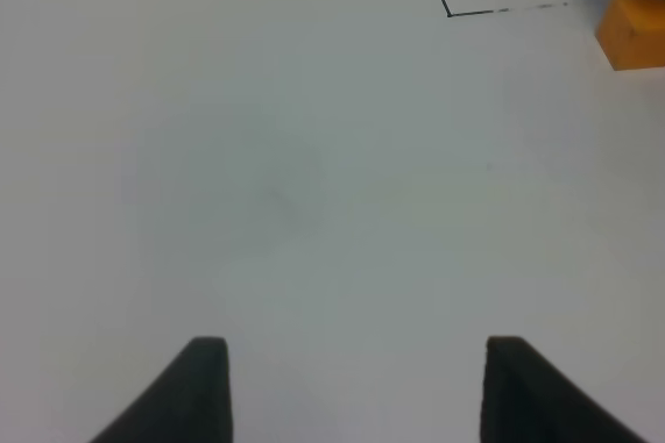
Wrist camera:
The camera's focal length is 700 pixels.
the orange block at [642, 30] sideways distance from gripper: 21 centimeters to the right.
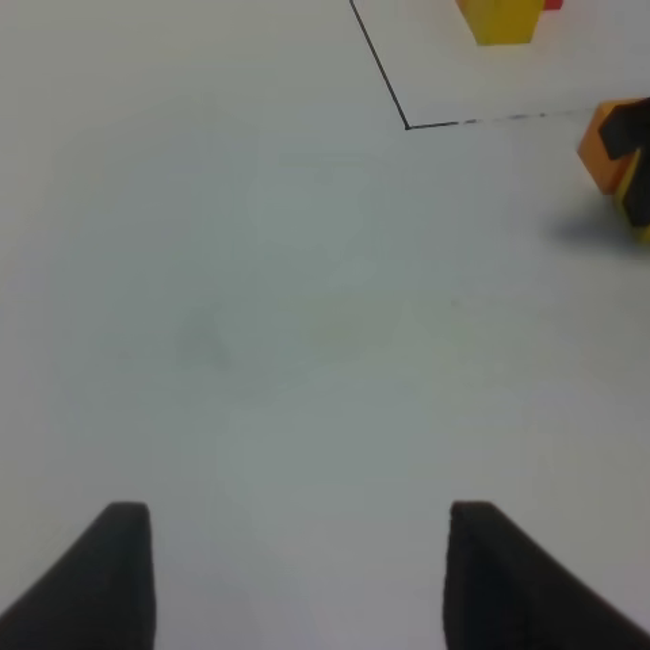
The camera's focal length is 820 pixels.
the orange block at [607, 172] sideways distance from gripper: 19 centimeters to the right.
